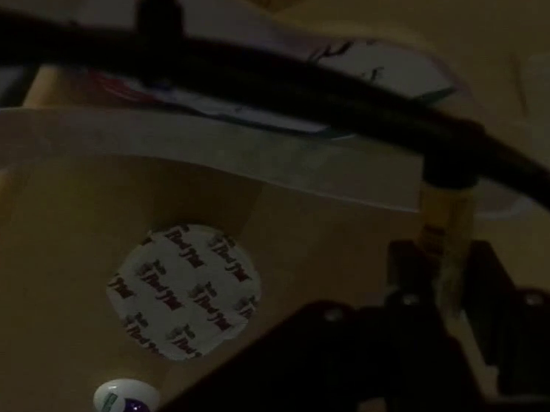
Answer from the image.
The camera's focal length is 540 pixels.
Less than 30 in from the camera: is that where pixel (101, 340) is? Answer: Yes.
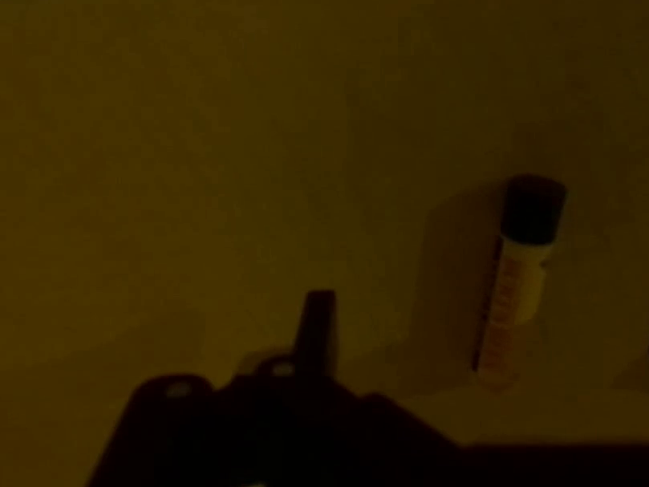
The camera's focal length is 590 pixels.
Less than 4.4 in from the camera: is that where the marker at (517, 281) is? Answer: No.
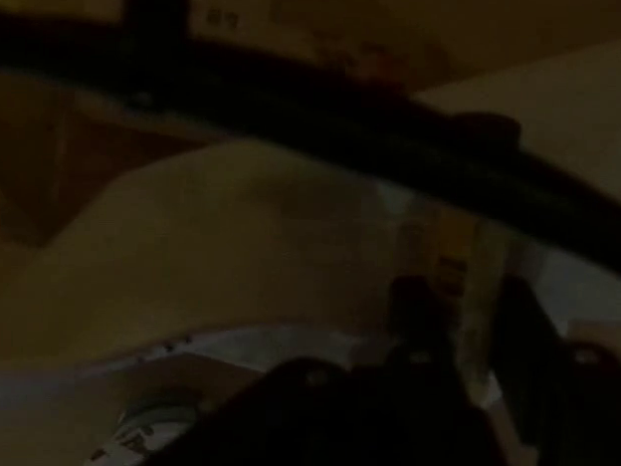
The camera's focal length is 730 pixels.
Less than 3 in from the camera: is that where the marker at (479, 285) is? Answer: No.
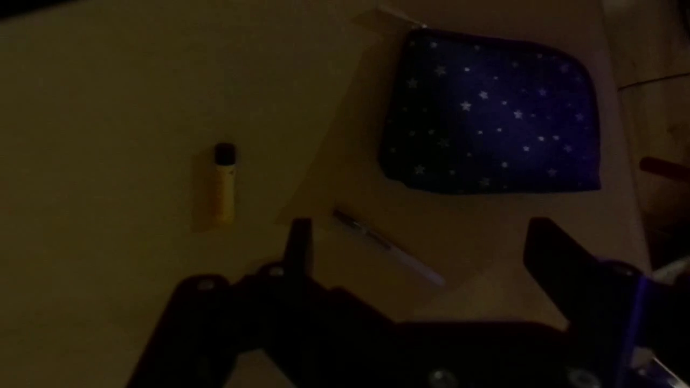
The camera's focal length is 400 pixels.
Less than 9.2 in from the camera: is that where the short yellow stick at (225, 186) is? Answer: No.
